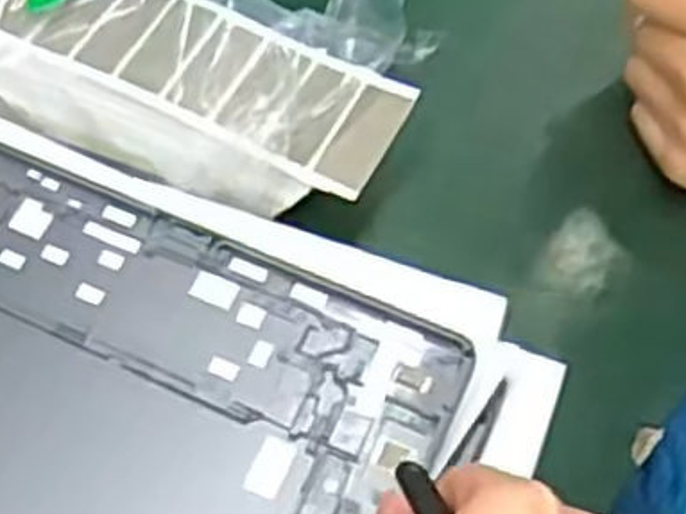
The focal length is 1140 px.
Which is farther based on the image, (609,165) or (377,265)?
(609,165)

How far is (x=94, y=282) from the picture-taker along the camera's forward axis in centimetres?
42.5

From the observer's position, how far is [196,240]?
0.435 metres

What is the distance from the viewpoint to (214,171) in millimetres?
436

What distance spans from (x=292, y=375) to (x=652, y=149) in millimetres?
184

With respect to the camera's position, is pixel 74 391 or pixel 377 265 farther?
pixel 377 265

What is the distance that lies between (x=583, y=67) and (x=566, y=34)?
20mm

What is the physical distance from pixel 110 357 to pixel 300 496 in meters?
0.085

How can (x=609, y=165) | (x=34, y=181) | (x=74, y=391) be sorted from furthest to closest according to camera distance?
(x=609, y=165)
(x=34, y=181)
(x=74, y=391)

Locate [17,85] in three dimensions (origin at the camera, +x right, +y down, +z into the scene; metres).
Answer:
(-0.133, -0.070, 0.454)

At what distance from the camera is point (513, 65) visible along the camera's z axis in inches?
20.84

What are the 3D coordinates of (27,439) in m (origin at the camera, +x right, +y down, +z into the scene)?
(-0.111, 0.064, 0.390)

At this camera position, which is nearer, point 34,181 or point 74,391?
point 74,391

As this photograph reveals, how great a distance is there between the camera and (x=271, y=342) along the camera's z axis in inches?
16.54

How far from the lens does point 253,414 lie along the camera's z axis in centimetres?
40.5

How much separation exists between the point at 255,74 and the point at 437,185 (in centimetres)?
9.5

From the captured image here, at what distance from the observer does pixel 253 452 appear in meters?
0.398

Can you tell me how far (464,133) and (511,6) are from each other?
75mm

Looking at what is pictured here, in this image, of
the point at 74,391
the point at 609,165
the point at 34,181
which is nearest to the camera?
the point at 74,391

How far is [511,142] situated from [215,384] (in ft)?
0.592

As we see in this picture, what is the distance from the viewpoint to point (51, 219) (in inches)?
17.21

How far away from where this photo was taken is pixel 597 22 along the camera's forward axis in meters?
0.545

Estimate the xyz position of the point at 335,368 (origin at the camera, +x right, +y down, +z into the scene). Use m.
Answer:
(-0.003, 0.040, 0.417)
